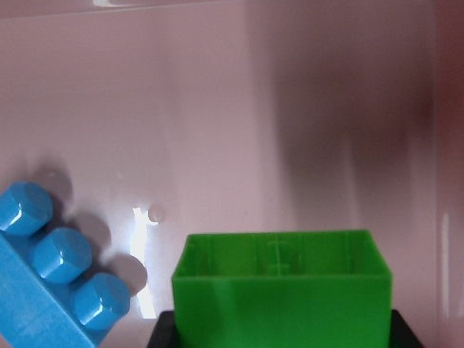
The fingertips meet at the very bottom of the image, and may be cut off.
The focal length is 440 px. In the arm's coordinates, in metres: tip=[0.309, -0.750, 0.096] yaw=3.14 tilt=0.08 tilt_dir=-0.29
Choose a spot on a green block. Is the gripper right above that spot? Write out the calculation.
Green block: pixel (278, 308)
Spot straight below the gripper: (279, 333)
Gap right in the picture ≈ 0.000 m
Gap up in the picture ≈ 0.020 m
Picture right, in the arm's axes = (cos(yaw), sin(yaw)) = (cos(3.14), sin(3.14)) = (-1.000, 0.002)
Picture up, in the arm's axes = (-sin(yaw), cos(yaw)) = (-0.002, -1.000)
Move = gap right × picture right + gap up × picture up = 0.000 × (-1.000, 0.002) + 0.020 × (-0.002, -1.000) = (0.000, -0.020) m
Goal = tip + move = (0.309, -0.750) + (0.000, -0.020) = (0.309, -0.770) m
Length of the move = √(0.000² + (-0.020)²) = 0.02000 m
Lined up (within 0.02 m)? 0.02000 ≥ 0.02, so no
